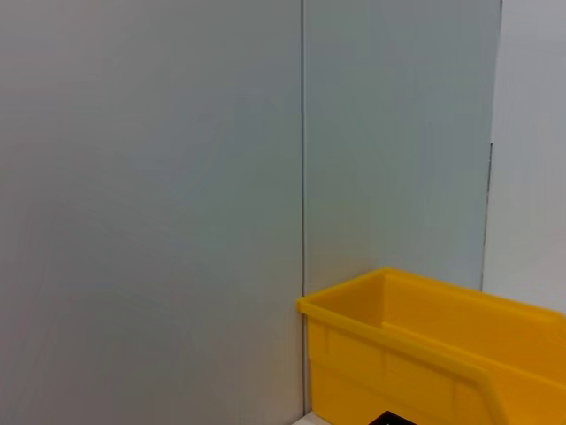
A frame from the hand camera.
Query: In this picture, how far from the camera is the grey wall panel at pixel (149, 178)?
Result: 0.365 meters
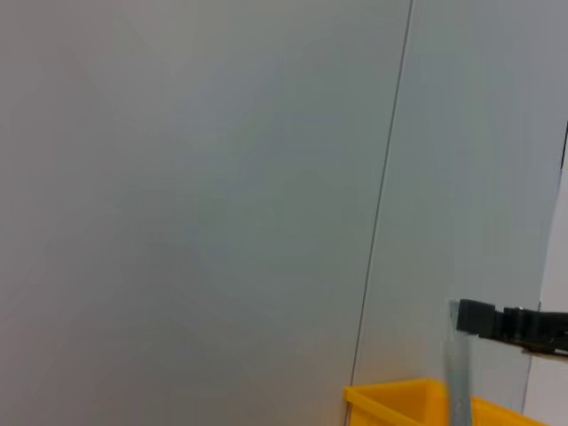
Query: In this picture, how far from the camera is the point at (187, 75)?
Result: 0.379 meters
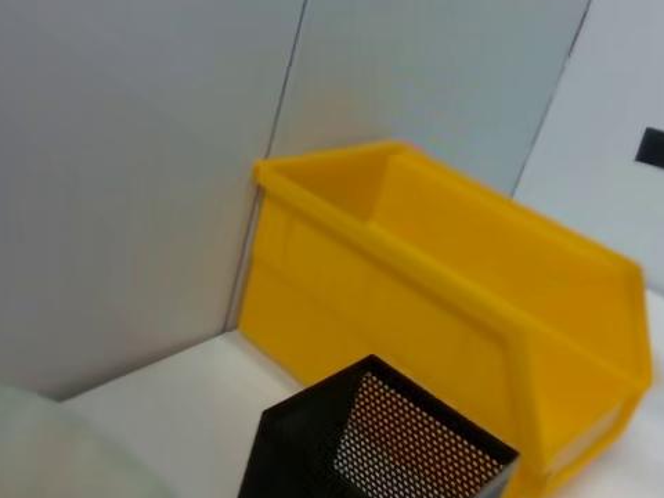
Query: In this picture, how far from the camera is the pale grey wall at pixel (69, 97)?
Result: 0.354 meters
